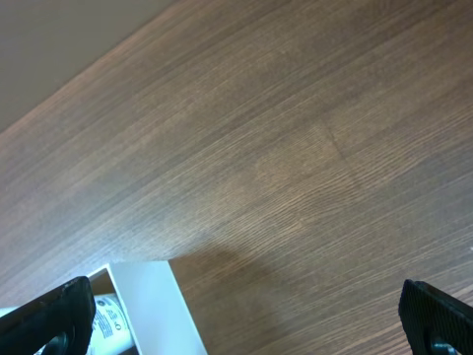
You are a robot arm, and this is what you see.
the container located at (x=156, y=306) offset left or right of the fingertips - Left 4 inches.
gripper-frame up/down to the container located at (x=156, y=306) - Down 7 inches.
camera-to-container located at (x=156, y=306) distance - 12 inches.
